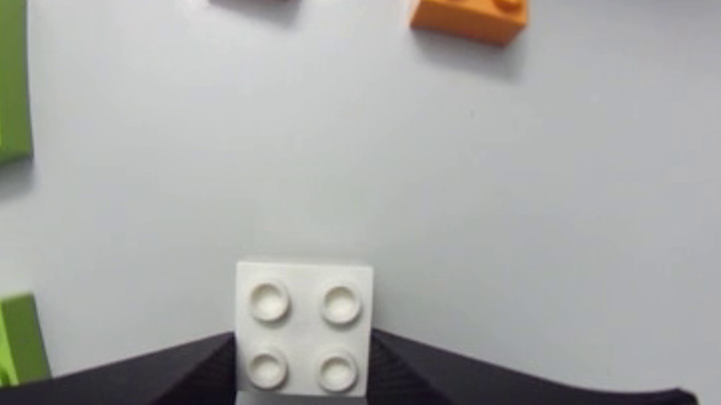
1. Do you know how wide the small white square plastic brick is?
~3.4 cm
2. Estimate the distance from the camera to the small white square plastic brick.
~11.2 cm
